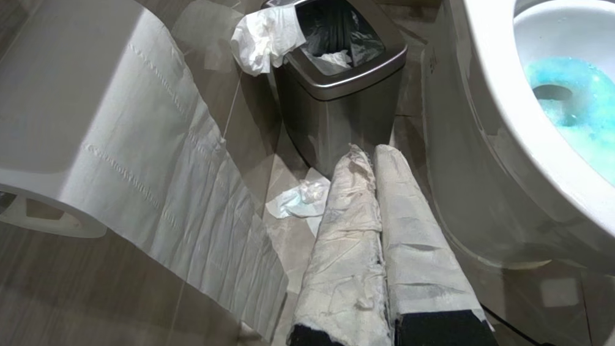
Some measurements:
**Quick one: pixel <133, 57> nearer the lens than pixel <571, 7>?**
yes

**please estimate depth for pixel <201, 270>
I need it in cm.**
28.7 cm

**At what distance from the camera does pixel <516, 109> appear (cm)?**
38.6 cm

